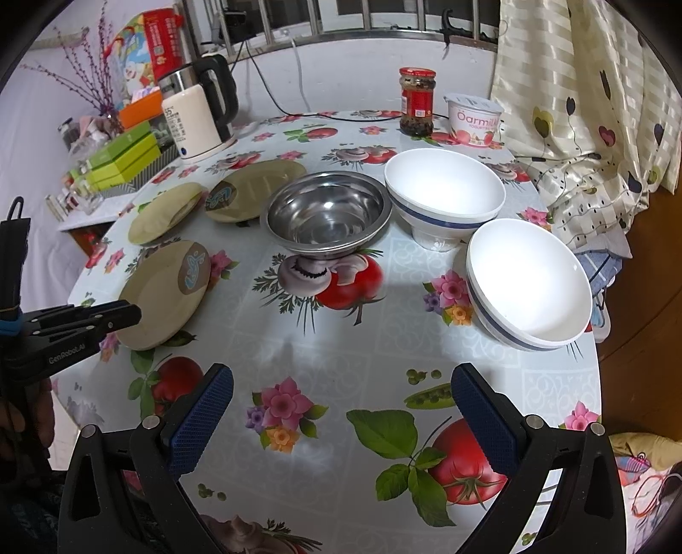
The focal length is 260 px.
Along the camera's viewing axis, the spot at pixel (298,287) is 23.9 centimetres out.
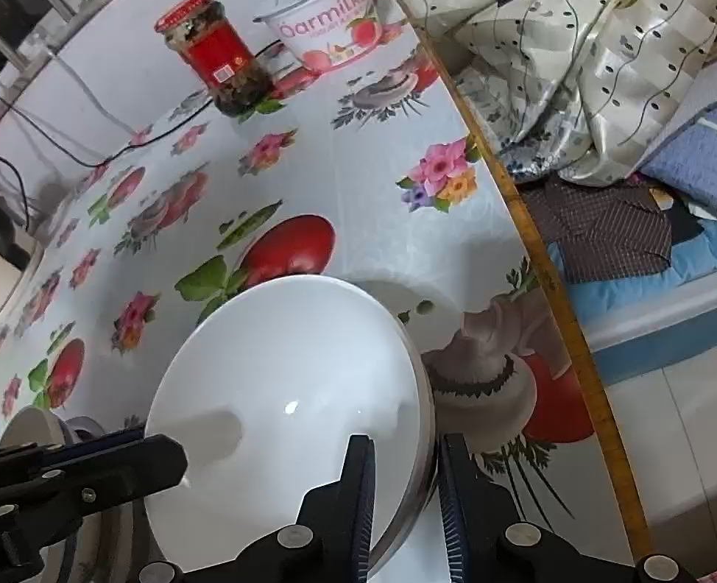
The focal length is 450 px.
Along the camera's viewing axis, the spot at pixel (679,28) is 27.2 centimetres out.
